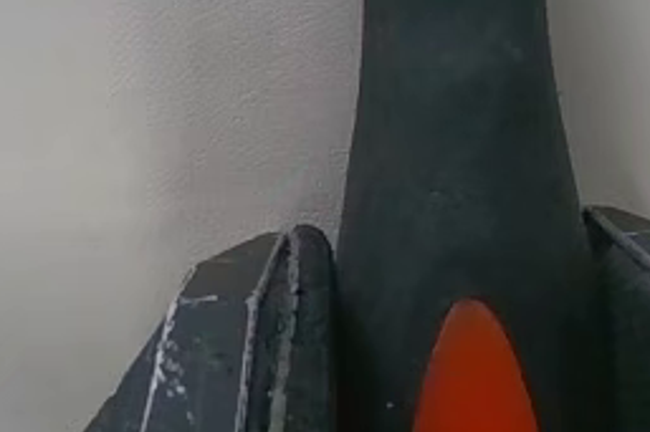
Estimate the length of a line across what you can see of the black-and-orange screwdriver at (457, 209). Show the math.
True size ~ 2.0 cm
Opposite edges: (345, 212), (581, 207)
Size in pixels = sqrt((581 - 345)**2 + (212 - 207)**2) = 236 px
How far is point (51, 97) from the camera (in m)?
0.099
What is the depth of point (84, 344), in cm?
9.8
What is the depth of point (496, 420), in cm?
7.6
